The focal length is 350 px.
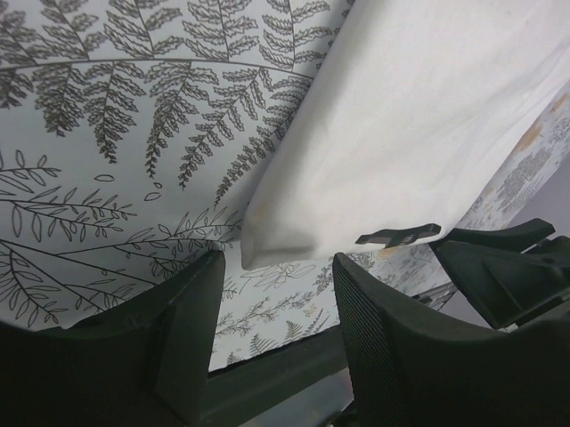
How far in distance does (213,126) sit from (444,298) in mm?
768

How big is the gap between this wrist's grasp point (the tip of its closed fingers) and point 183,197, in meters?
0.049

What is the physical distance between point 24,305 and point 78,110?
0.216 feet

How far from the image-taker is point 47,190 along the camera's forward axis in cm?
8.9

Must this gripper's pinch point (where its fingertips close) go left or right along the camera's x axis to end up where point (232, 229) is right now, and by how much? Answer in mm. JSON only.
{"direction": "left", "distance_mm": 18}

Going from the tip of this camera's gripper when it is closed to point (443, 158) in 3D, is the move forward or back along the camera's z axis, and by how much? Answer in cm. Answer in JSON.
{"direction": "forward", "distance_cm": 5.0}

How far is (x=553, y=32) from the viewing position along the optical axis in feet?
0.579

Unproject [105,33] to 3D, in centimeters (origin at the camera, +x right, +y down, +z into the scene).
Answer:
(-3.8, -4.0, 7.6)

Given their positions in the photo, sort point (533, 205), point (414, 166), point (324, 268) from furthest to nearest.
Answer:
point (533, 205)
point (324, 268)
point (414, 166)

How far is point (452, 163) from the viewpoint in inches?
8.34

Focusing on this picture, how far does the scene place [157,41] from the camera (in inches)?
3.27

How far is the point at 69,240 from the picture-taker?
102 millimetres

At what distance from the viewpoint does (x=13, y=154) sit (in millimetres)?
79

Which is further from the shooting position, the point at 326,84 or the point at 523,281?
the point at 523,281

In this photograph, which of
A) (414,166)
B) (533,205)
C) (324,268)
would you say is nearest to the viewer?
(414,166)

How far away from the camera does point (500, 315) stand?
28.6 centimetres

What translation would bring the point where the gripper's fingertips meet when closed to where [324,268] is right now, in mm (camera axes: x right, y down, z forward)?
(33, 16, 85)

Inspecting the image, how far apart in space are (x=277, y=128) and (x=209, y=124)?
0.028 meters

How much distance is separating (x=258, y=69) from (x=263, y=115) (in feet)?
0.052

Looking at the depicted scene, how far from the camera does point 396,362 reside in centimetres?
6.3

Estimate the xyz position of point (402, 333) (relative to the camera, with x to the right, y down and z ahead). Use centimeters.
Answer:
(2.3, 2.2, 6.6)

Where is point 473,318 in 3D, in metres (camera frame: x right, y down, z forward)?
(0.419, 0.219, 0.742)

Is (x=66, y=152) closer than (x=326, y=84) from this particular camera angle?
Yes

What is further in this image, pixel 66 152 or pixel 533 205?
pixel 533 205

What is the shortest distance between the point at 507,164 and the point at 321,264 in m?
0.266

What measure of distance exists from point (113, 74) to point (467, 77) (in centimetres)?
14.4

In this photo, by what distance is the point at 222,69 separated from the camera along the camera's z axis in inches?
3.87
